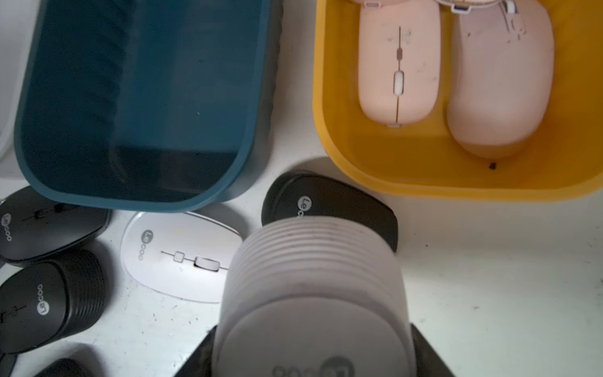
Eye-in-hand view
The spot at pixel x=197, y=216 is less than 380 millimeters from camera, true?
Yes.

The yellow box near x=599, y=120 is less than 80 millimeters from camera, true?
No.

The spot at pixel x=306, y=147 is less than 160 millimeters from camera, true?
No.

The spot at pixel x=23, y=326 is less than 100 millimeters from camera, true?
No.

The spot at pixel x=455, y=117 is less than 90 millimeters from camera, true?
No.

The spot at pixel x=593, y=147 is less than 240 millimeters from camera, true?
Yes.

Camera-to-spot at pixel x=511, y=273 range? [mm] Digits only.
180

